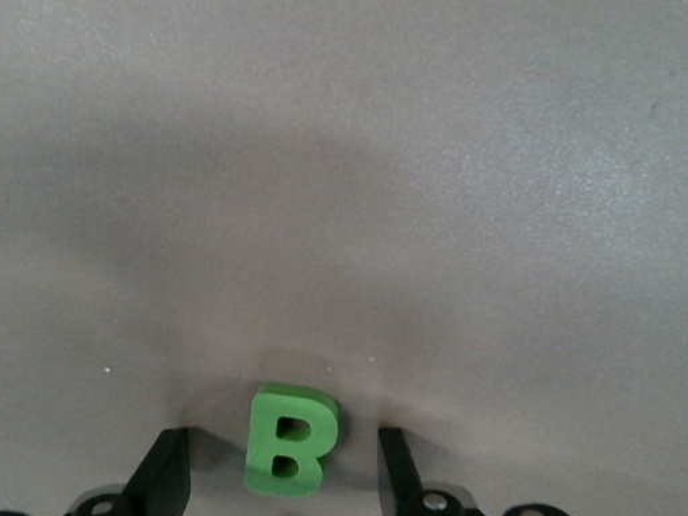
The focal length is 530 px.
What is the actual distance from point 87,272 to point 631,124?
153 mm

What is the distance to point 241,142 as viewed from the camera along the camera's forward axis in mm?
140

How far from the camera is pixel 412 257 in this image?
145mm

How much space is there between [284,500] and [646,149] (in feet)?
0.467

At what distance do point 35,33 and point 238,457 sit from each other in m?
0.132

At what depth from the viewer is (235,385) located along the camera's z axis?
152 mm

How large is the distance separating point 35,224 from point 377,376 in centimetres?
10.7

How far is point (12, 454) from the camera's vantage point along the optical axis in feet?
0.511

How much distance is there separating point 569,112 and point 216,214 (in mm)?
97

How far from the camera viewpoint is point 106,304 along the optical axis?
0.147m

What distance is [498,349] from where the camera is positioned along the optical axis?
0.490 ft

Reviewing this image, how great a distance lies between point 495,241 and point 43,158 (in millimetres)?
127

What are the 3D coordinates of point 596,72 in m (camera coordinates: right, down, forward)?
(0.064, -0.048, 0.137)

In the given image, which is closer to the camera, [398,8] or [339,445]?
[398,8]

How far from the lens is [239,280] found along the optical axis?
146mm

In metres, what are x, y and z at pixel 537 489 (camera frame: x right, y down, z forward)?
(0.057, 0.069, 0.157)

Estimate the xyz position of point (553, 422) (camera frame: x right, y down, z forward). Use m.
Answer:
(0.060, 0.047, 0.153)

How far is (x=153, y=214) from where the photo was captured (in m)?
0.143

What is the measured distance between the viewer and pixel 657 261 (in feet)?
0.476
